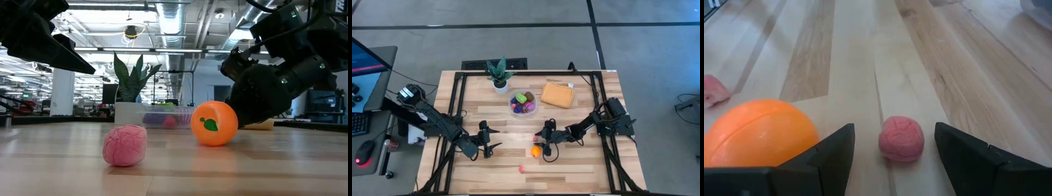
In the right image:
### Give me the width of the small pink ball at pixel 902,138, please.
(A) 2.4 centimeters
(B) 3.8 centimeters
A

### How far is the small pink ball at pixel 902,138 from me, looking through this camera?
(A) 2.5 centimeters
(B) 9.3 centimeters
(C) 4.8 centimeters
B

